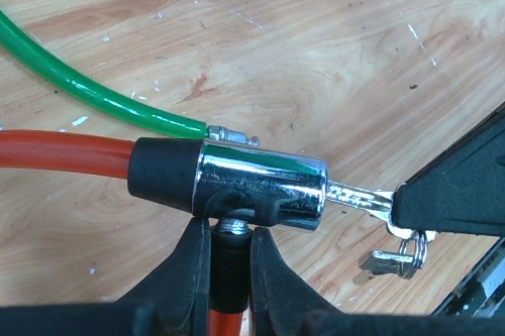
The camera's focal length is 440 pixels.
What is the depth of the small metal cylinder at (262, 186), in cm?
12.9
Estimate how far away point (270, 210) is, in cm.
12.9
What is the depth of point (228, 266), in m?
0.124
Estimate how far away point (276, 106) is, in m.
0.286
